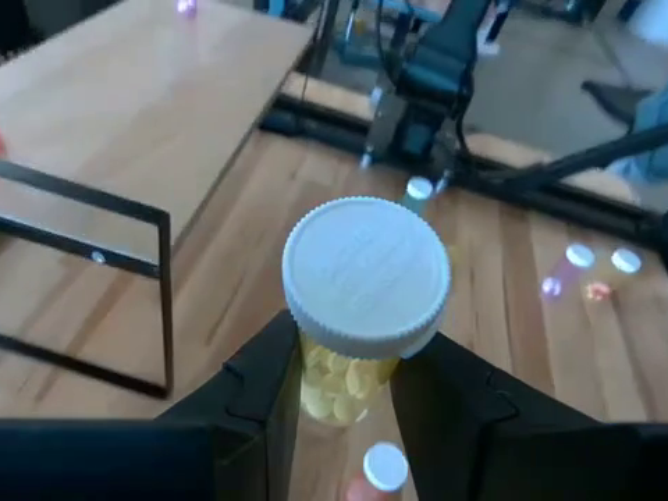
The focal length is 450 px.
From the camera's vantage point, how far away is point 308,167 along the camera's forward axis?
58.5cm

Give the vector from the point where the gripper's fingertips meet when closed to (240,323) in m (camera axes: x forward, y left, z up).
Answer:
(0.286, 0.088, -0.045)

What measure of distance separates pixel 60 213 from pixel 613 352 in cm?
51.5

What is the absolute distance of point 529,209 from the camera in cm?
63.1

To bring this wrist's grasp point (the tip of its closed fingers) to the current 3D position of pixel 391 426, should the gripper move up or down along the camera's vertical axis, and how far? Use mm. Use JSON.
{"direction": "down", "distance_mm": 122}

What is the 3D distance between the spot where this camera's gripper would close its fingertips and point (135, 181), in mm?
219

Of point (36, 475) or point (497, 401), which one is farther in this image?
point (497, 401)

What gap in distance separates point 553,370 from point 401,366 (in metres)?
0.412

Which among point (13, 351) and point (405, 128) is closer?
point (13, 351)

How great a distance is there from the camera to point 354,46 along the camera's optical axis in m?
2.485

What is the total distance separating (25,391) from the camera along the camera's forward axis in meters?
0.311

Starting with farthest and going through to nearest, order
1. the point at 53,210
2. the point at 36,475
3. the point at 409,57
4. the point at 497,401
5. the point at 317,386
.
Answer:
the point at 409,57 → the point at 53,210 → the point at 317,386 → the point at 497,401 → the point at 36,475

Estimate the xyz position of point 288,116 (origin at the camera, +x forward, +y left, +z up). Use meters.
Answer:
(0.631, 0.064, 0.188)

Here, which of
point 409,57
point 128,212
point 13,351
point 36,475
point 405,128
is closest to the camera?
point 36,475

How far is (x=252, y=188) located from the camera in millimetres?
531

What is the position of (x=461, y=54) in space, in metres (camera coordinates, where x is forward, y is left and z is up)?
(0.537, -0.149, 0.230)

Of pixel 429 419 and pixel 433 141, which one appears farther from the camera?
pixel 433 141

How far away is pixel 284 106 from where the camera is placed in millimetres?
654

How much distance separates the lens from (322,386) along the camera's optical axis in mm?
95

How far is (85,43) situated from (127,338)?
0.853 feet

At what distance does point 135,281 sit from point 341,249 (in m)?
0.371

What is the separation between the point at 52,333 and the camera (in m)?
0.346

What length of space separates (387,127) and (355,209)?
597mm

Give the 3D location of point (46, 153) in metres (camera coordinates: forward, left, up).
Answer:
(0.274, 0.182, 0.061)

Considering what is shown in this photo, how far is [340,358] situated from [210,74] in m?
0.377

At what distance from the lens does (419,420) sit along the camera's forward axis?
0.084 m

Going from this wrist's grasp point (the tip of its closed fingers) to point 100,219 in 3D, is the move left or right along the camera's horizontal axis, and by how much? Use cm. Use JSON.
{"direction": "left", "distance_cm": 13.5}
